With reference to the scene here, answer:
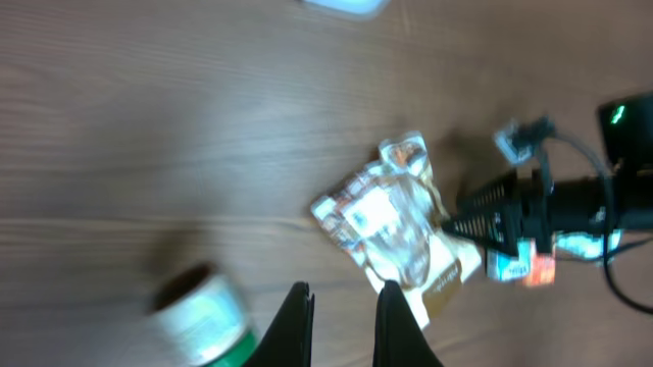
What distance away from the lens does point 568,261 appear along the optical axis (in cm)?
52.4

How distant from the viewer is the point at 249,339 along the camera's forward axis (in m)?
0.286

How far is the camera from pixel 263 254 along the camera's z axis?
347 millimetres

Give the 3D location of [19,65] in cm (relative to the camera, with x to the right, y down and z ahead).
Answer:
(-25.1, -9.7, 26.7)

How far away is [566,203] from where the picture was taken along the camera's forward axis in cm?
31.3

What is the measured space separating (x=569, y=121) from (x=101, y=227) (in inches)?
24.87

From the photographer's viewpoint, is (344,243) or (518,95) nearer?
(344,243)

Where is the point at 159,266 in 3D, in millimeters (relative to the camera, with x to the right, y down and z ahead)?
(-160, 78, 312)

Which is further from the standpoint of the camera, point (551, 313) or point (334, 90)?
point (551, 313)

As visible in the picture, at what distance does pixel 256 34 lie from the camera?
334 mm

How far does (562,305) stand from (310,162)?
0.478 metres

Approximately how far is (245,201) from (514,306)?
422 millimetres

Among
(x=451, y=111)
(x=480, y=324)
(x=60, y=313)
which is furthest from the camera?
(x=480, y=324)

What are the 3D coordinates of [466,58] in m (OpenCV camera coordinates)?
(0.181, -0.165, 0.432)

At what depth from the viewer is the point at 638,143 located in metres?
0.283

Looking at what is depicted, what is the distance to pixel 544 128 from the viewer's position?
343 millimetres

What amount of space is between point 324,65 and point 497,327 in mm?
433

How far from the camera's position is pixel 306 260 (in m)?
0.365

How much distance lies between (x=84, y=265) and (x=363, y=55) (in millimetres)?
348

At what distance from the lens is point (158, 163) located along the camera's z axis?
1.007 ft

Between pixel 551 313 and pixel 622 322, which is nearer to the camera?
pixel 551 313

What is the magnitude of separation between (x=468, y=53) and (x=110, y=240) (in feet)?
1.515

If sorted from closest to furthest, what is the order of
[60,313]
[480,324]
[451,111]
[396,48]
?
[60,313] → [396,48] → [451,111] → [480,324]
